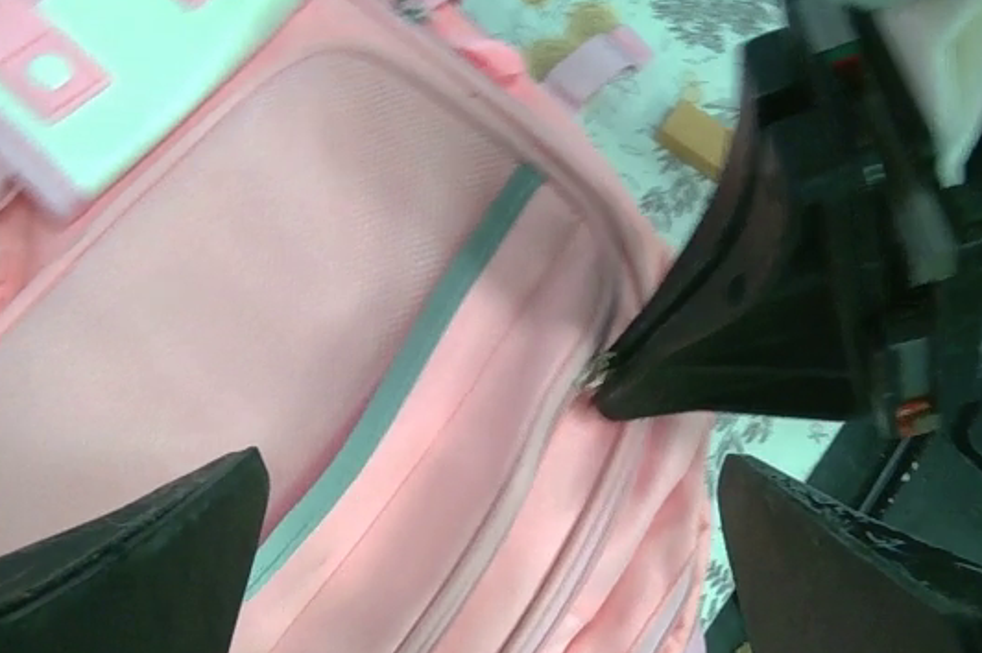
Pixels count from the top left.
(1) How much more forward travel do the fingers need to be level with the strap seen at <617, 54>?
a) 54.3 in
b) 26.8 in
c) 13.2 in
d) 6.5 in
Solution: c
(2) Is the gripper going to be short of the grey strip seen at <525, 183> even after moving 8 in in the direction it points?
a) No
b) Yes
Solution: a
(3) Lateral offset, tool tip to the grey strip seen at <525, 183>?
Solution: Right: 0.5 in.
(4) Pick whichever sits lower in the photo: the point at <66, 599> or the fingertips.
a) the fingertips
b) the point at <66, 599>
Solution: b
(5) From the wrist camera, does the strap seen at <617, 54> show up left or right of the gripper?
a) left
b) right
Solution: b
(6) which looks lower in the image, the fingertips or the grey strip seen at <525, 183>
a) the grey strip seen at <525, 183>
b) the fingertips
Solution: b
